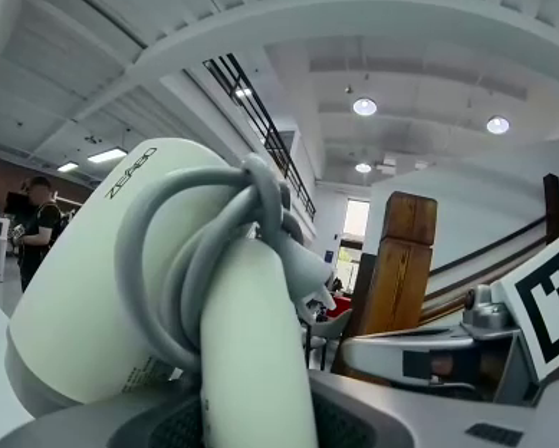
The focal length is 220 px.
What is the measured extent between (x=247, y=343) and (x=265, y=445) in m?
0.035

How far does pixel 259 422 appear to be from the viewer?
0.050 metres

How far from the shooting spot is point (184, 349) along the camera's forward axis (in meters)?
0.073

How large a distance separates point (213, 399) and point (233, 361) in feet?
0.055

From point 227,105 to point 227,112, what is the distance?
82 millimetres

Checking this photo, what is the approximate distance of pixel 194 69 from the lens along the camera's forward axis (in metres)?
1.860

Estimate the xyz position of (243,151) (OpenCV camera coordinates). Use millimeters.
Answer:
(-484, -1026, 3021)

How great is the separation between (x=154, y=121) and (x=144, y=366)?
3391mm

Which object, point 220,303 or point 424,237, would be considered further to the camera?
point 424,237

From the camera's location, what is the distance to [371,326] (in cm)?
58.5

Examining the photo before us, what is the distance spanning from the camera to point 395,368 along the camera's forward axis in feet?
0.406

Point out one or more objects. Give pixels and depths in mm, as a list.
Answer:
- handle (255,391): 56 mm

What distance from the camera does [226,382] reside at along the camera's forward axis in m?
0.058

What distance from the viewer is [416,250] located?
0.610 metres

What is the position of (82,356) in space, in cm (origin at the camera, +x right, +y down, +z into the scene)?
(-8.5, 5.4, 6.0)

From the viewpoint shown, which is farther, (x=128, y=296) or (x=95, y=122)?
(x=95, y=122)

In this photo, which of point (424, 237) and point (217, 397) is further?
point (424, 237)

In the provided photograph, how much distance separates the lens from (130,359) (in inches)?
2.67
